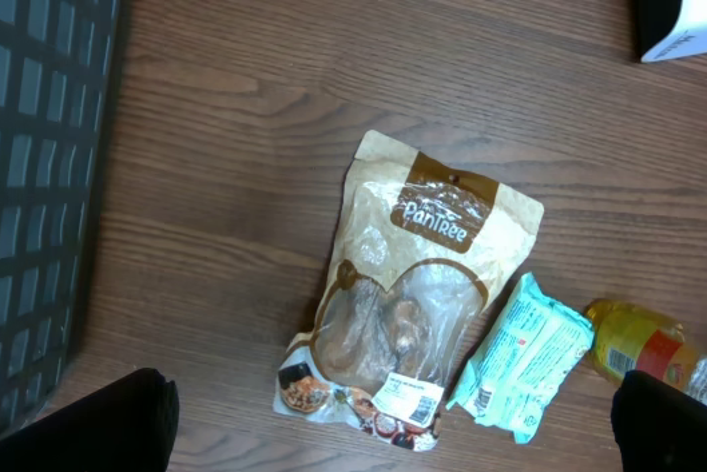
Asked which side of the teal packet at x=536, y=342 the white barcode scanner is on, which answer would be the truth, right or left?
right
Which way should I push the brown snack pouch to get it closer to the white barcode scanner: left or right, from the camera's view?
right
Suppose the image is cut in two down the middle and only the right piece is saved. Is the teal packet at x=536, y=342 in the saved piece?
yes
